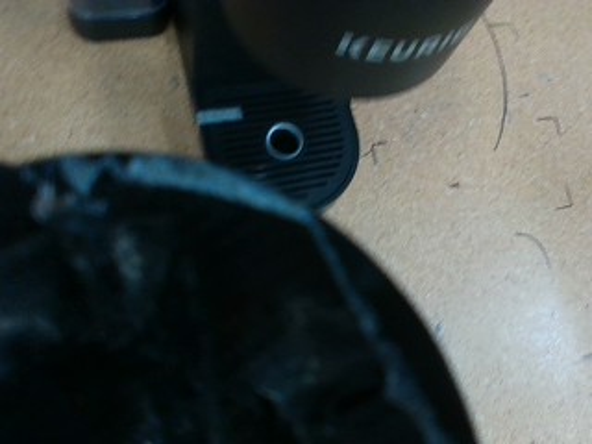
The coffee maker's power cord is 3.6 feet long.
What is the direct line distance between the keurig machine at (361, 47) and the spot at (63, 134)? Report lengths in mm. Use a full sentence.
The distance separating the keurig machine at (361, 47) and the spot at (63, 134) is roughly 288 millimeters.
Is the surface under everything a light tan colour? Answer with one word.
Yes
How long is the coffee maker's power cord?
3.6 feet
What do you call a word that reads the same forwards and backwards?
A word that reads the same in both directions is called a palindrome.
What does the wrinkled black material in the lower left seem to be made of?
It looks like thin, shiny plastic, though the blur makes it hard to be certain.
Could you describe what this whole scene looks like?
A dark coffee maker stands on a speckled tan surface that has scattered dark marks on it. A large, rounded black object with a wrinkled, shiny look fills the lower left, and part of another dark item shows at the top left.
What's the length of the vector from the spot at (505, 74) to the spot at (509, 110)? Report lengths in mm. Use a full sentence.
The spot at (505, 74) and the spot at (509, 110) sit about 35 millimeters from each other.
